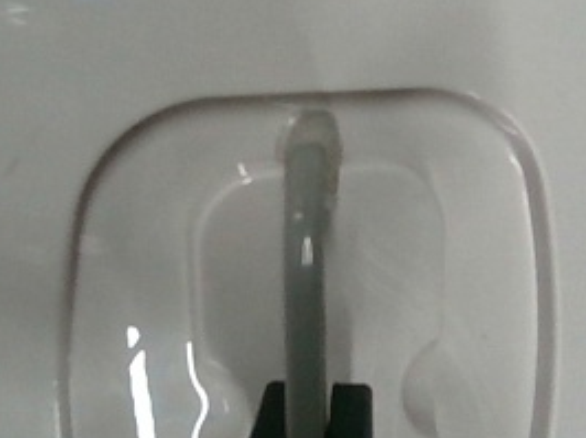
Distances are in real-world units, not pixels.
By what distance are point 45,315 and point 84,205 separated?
0.023m

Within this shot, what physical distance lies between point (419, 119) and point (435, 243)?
1.00 inches

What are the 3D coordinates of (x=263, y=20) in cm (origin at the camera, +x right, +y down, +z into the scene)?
(-0.5, -3.7, 15.7)

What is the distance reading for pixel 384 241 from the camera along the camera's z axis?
0.171m

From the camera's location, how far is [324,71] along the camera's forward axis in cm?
16.0

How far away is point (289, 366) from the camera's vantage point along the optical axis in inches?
5.84

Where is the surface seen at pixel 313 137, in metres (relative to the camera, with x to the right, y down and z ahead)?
(0.004, -0.016, 0.163)

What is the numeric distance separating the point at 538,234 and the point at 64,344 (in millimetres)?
96

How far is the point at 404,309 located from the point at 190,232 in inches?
1.79

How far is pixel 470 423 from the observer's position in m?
0.182

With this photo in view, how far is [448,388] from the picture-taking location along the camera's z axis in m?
0.179

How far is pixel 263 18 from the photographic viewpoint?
157mm

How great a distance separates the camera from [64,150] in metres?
0.162

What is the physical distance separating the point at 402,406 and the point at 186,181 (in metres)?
0.064

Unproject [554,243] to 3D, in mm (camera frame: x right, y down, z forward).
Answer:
(53, 5, 171)

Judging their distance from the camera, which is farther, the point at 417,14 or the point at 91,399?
the point at 91,399

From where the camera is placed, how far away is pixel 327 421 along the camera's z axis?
0.146 meters

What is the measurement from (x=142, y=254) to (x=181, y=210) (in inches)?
0.46

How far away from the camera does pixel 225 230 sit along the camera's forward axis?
169mm
